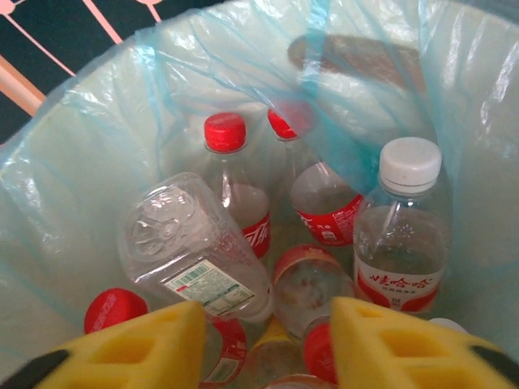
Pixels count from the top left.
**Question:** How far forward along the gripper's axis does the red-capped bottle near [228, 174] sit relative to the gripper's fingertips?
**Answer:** ~15.7 cm

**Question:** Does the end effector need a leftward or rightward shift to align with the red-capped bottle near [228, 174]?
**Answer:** left

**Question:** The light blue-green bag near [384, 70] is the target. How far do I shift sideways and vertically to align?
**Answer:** right 7.0 cm / up 5.6 cm

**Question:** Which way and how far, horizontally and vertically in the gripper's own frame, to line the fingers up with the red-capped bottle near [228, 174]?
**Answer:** left 2.6 cm / down 2.0 cm

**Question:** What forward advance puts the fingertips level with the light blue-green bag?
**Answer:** ~13.0 cm

